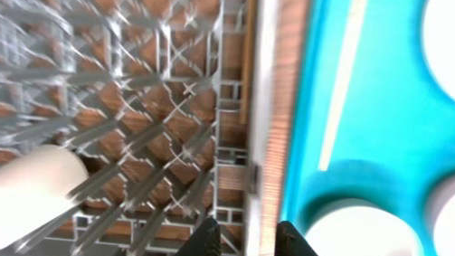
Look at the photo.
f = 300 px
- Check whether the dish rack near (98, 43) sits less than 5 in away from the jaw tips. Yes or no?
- no
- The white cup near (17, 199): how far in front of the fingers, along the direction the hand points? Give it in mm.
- about 126 mm
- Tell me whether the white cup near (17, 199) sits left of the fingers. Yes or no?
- yes
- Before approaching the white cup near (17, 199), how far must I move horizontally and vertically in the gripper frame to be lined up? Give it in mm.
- left 198 mm, down 92 mm
